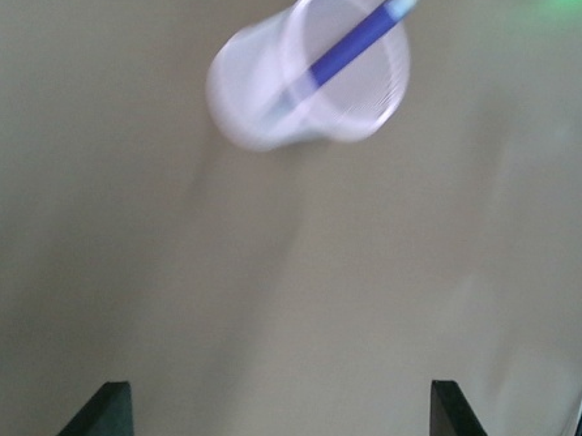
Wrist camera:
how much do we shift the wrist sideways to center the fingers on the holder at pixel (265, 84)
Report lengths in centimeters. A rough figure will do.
Left: 2 cm.

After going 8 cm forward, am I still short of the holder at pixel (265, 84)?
Yes.

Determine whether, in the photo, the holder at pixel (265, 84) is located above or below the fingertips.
Above.

